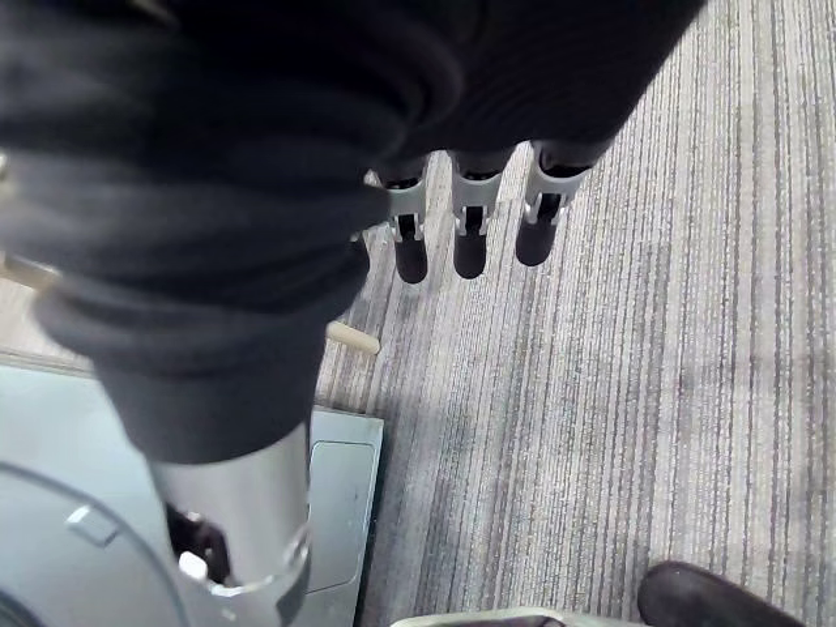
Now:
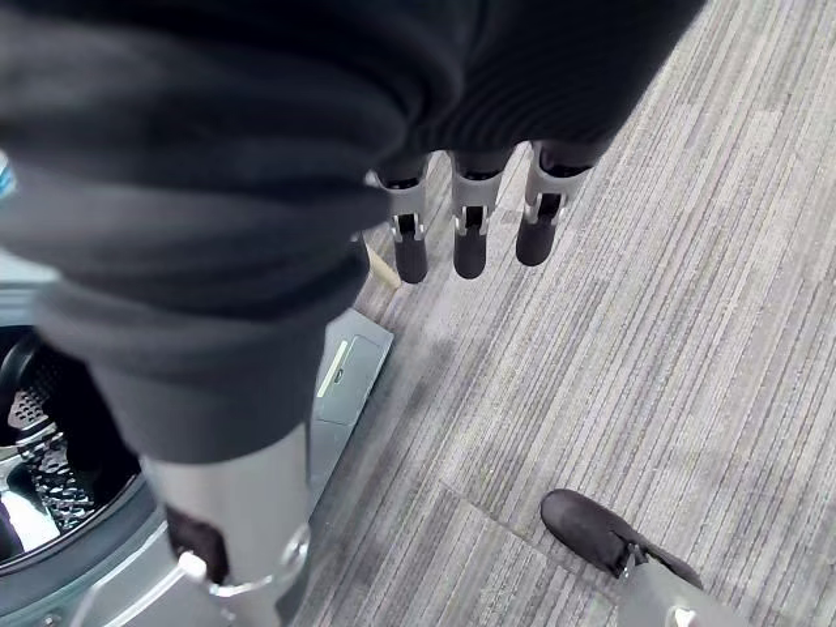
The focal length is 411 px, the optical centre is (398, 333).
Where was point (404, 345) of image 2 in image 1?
[403, 429]
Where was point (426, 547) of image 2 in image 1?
out of view
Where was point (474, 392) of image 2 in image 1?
[521, 477]
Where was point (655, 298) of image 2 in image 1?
[757, 243]
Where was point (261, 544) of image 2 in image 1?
on the gripper
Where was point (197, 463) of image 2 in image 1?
on the gripper
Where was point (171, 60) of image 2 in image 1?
on the gripper
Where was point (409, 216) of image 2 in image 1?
on the gripper
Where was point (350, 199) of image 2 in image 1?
on the gripper
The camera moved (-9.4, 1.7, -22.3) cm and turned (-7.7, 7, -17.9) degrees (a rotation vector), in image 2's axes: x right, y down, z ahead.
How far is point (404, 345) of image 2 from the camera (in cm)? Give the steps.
In image 1: (403, 429)
Lens distortion: small
Corrected for the turn = (403, 429) rotated by (7.7, -7, 17.9) degrees = (333, 363)
Parallax in x = 333 - 404 = -71 px
Pixels from centre = 333 - 398 = -65 px
Depth = (focal length * move right - pixels from centre * move ahead) / parallax = (411 * (-9.4) - (-65) * (-22.3)) / (-71) = (-3863.4 - 1449.5) / (-71) = -5312.9 / (-71) = 74.8 cm
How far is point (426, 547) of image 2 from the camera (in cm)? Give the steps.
In image 1: out of view, so can't triangulate
Depth by eye ~ 62.3 cm
